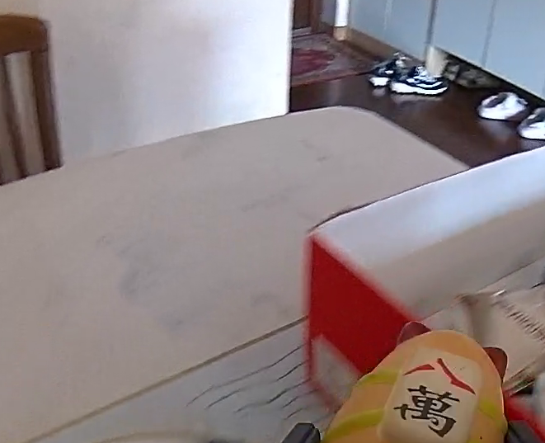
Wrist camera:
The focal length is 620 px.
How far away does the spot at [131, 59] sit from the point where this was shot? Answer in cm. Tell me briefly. Looking through the camera, the spot at [131, 59] is about 124.3 cm away.
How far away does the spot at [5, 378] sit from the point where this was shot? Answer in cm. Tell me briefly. Looking through the camera, the spot at [5, 378] is about 37.5 cm away.
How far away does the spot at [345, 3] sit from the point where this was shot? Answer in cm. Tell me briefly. Looking through the camera, the spot at [345, 3] is about 312.6 cm away.
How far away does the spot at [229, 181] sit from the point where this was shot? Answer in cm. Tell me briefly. Looking through the camera, the spot at [229, 181] is about 56.4 cm away.
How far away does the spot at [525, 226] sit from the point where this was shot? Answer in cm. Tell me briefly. Looking through the camera, the spot at [525, 226] is about 42.5 cm away.
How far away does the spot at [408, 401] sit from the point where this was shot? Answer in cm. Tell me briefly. Looking through the camera, the spot at [408, 401] is about 12.5 cm away.
